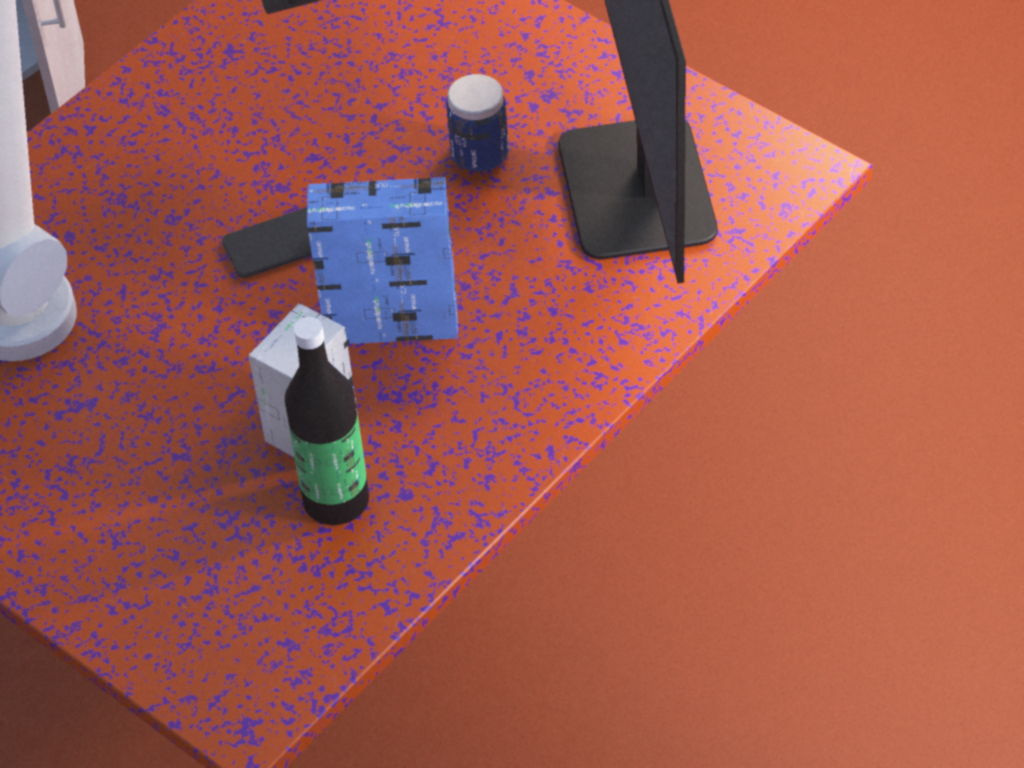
The distance between the lens and the surface at (433, 267) is 3.03 m.
Judging by eye, the box at pixel (384, 258) is 3.02 m from the camera.
The depth of the bottle at pixel (325, 432) is 2.84 m.
